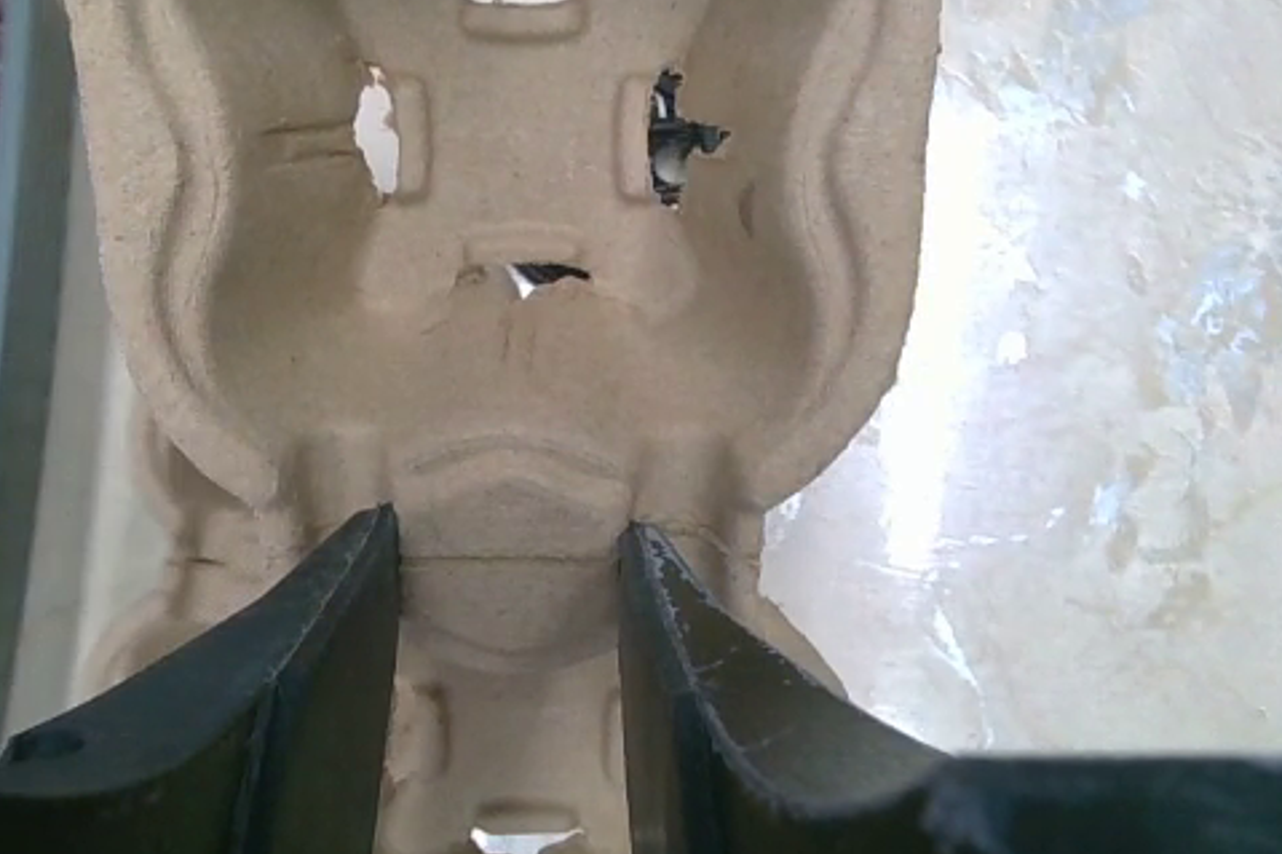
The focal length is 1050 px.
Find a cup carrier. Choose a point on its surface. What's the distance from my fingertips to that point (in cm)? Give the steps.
Where the fingertips would meet: at (508, 545), depth: about 14.8 cm
Cup carrier: at (499, 124), depth: about 17.0 cm
Ahead = object depth - fingertip depth = 17.0 - 14.8 = 2.2 cm
Right of the fingertips: about -0.3 cm
Down from the fingertips: about -6.5 cm
Total distance = sqrt(ahead^2 + right^2 + down^2) = sqrt(2.2^2 + (-0.3)^2 + (-6.5)^2) = 6.9 cm
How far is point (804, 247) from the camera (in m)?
0.135
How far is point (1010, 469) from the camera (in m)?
0.345
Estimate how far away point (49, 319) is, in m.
0.353
